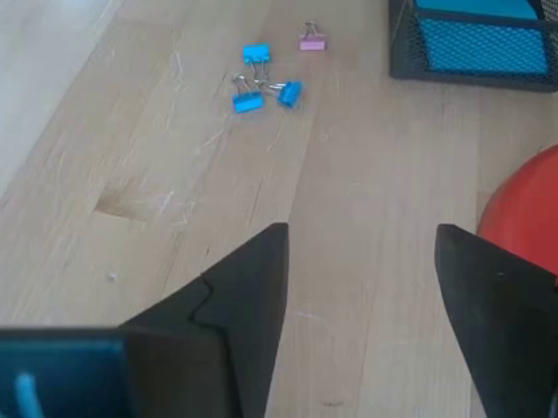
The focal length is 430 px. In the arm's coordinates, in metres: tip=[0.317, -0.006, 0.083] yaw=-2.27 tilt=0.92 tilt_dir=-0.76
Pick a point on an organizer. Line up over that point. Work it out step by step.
Organizer: pixel (499, 21)
Spot straight below the gripper: (320, 337)
Offset right in the picture ≈ 0.089 m
Offset up in the picture ≈ 0.146 m
Picture right, in the arm's axes = (cos(yaw), sin(yaw)) = (cos(-2.27), sin(-2.27)) = (-0.644, -0.765)
Picture up, in the arm's axes = (-sin(yaw), cos(yaw)) = (0.765, -0.644)
Move = offset right * picture right + offset up * picture up = 0.089 * (-0.644, -0.765) + 0.146 * (0.765, -0.644) = (0.054, -0.162) m
Target = tip + move = (0.317, -0.006) + (0.054, -0.162) = (0.371, -0.168) m
Length of the move = sqrt(0.054^2 + (-0.162)^2) = 0.171 m
Already lined up (within 0.02 m)? 0.171 >= 0.02, so no
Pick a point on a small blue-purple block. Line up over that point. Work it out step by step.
Small blue-purple block: pixel (245, 101)
Spot straight below the gripper: (320, 337)
Offset right in the picture ≈ -0.042 m
Offset up in the picture ≈ 0.124 m
Picture right, in the arm's axes = (cos(yaw), sin(yaw)) = (cos(-2.27), sin(-2.27)) = (-0.644, -0.765)
Picture up, in the arm's axes = (-sin(yaw), cos(yaw)) = (0.765, -0.644)
Move = offset right * picture right + offset up * picture up = -0.042 * (-0.644, -0.765) + 0.124 * (0.765, -0.644) = (0.122, -0.048) m
Target = tip + move = (0.317, -0.006) + (0.122, -0.048) = (0.439, -0.054) m
Length of the move = sqrt(0.122^2 + (-0.048)^2) = 0.131 m
Already lined up (within 0.02 m)? 0.131 >= 0.02, so no
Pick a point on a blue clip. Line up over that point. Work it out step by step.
Blue clip: pixel (254, 51)
Spot straight below the gripper: (320, 337)
Offset right in the picture ≈ -0.039 m
Offset up in the picture ≈ 0.162 m
Picture right, in the arm's axes = (cos(yaw), sin(yaw)) = (cos(-2.27), sin(-2.27)) = (-0.644, -0.765)
Picture up, in the arm's axes = (-sin(yaw), cos(yaw)) = (0.765, -0.644)
Move = offset right * picture right + offset up * picture up = -0.039 * (-0.644, -0.765) + 0.162 * (0.765, -0.644) = (0.149, -0.074) m
Target = tip + move = (0.317, -0.006) + (0.149, -0.074) = (0.466, -0.080) m
Length of the move = sqrt(0.149^2 + (-0.074)^2) = 0.166 m
Already lined up (within 0.02 m)? 0.166 >= 0.02, so no
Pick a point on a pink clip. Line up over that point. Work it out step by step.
Pink clip: pixel (312, 41)
Spot straight below the gripper: (320, 337)
Offset right in the picture ≈ -0.005 m
Offset up in the picture ≈ 0.176 m
Picture right, in the arm's axes = (cos(yaw), sin(yaw)) = (cos(-2.27), sin(-2.27)) = (-0.644, -0.765)
Picture up, in the arm's axes = (-sin(yaw), cos(yaw)) = (0.765, -0.644)
Move = offset right * picture right + offset up * picture up = -0.005 * (-0.644, -0.765) + 0.176 * (0.765, -0.644) = (0.138, -0.110) m
Target = tip + move = (0.317, -0.006) + (0.138, -0.110) = (0.455, -0.116) m
Length of the move = sqrt(0.138^2 + (-0.110)^2) = 0.176 m
Already lined up (within 0.02 m)? 0.176 >= 0.02, so no
